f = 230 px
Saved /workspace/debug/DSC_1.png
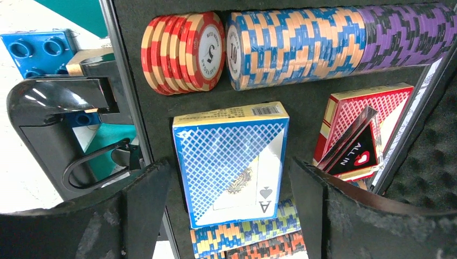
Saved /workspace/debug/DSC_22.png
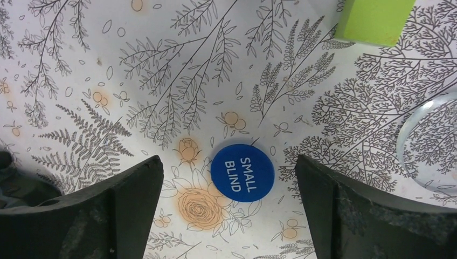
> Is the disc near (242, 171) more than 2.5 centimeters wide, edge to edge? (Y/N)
Y
